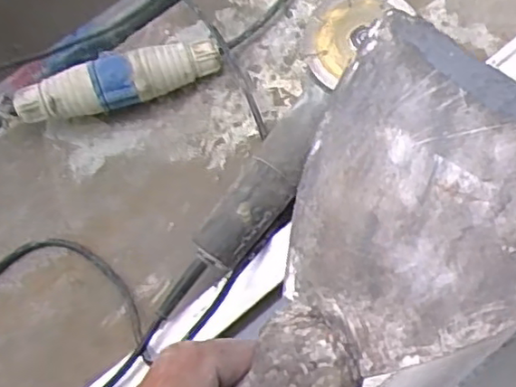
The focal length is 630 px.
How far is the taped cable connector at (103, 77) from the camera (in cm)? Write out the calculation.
Opposite edges: (13, 107), (219, 52)
Actual size ≈ 21.4 cm
Size in the image = √((219 - 13)² + (107 - 52)²) = 213 px
Depth = focal length × actual size / size in the image = 630 × 21.4 / 213 = 63.3 cm
